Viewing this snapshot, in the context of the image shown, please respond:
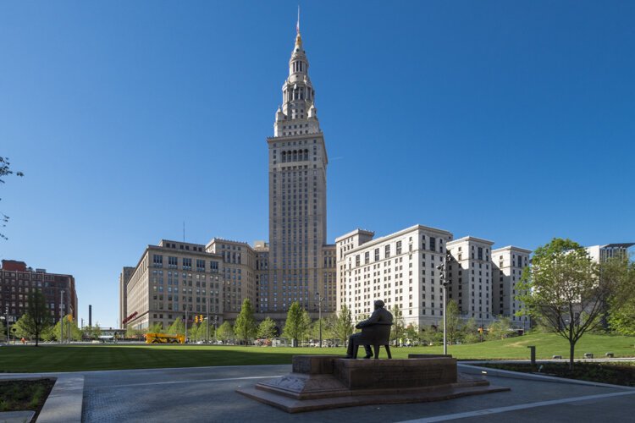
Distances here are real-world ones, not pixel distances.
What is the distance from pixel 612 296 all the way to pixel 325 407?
760 inches

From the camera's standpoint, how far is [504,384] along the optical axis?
63.1ft

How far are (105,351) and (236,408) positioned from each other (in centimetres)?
4130

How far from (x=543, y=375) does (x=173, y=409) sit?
18.0 m

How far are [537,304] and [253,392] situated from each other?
67.1 ft

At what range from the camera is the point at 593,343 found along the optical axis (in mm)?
44219

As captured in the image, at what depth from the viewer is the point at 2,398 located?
45.2 feet

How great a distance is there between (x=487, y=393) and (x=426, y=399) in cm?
342

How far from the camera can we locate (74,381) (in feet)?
58.5

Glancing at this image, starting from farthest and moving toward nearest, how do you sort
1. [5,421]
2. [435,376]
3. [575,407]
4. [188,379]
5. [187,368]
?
[187,368] → [188,379] → [435,376] → [575,407] → [5,421]

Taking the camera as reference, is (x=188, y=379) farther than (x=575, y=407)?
Yes

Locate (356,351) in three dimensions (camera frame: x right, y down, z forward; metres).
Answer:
(1.48, 5.40, 16.59)

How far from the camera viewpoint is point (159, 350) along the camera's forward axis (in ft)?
165

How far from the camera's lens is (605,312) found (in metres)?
27.9

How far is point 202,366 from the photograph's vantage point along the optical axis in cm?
2717

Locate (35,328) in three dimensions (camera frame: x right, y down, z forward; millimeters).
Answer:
(-48607, 20186, 74125)

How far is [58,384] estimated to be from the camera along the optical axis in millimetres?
17000

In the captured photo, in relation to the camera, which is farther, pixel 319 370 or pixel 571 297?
pixel 571 297

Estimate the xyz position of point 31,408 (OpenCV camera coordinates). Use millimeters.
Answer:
(-8435, 5811, 12711)

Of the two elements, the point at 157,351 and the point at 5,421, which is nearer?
the point at 5,421

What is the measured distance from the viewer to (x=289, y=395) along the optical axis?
1416 cm

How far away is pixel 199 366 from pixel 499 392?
59.4ft

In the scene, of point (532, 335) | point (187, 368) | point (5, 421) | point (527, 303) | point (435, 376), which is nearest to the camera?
point (5, 421)
